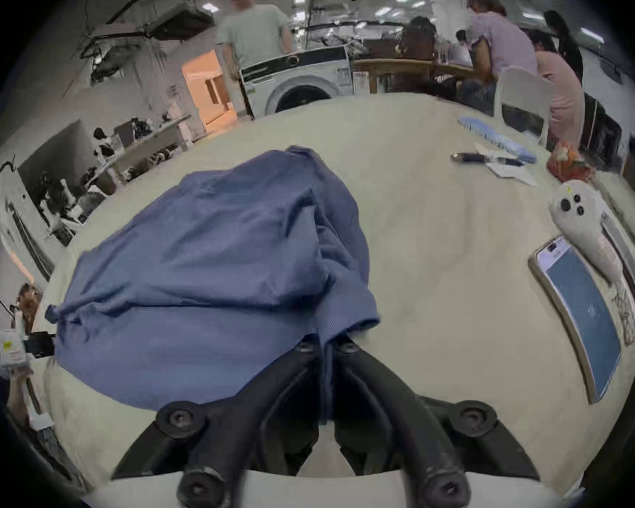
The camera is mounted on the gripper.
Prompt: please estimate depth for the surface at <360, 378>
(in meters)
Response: around 0.07 m

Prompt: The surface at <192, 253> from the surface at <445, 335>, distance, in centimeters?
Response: around 21 cm

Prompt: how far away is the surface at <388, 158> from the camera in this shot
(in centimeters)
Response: around 23 cm

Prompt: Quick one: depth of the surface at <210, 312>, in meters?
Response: around 0.13 m

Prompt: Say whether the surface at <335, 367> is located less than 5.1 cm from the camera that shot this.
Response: no

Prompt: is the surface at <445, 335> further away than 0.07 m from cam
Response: yes

